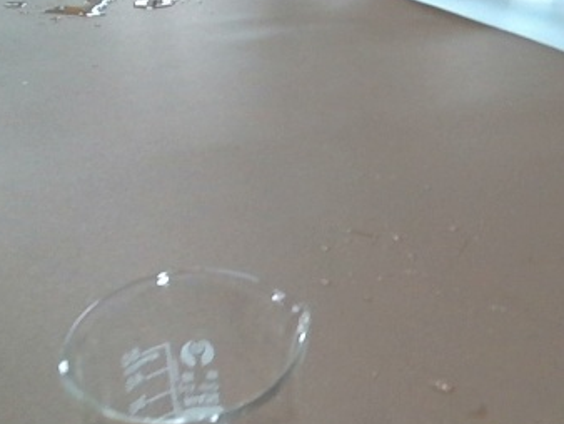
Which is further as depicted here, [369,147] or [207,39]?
[207,39]

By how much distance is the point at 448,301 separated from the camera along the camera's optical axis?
0.778ft

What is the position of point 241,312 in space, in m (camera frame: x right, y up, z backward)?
(-0.012, -0.031, -0.202)

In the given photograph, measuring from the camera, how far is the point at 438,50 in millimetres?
534

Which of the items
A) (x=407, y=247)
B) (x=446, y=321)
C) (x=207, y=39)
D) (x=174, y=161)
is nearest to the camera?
(x=446, y=321)

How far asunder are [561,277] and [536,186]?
8.2 cm

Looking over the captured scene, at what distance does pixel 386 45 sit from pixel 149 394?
0.434 m

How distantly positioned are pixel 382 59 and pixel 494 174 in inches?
8.25

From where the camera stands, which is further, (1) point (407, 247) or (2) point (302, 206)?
(2) point (302, 206)

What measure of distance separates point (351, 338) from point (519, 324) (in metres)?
0.061

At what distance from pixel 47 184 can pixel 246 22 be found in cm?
34.5

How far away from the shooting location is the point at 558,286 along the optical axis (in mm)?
244

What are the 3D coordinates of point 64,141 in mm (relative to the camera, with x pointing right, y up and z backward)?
(-122, 40, -373)

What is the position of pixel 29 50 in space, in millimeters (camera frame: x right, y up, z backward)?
(-204, 131, -537)

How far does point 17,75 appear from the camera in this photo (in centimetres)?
47.9

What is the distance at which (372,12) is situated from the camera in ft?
2.129

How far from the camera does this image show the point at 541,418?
187 millimetres

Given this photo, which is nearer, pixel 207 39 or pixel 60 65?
pixel 60 65

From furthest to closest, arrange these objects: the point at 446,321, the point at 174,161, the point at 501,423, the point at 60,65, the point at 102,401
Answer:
the point at 60,65
the point at 174,161
the point at 446,321
the point at 501,423
the point at 102,401

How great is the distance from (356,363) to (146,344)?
69 millimetres

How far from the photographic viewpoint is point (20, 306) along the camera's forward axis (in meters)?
0.240

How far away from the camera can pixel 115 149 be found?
14.29 inches

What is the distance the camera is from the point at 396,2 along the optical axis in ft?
2.278
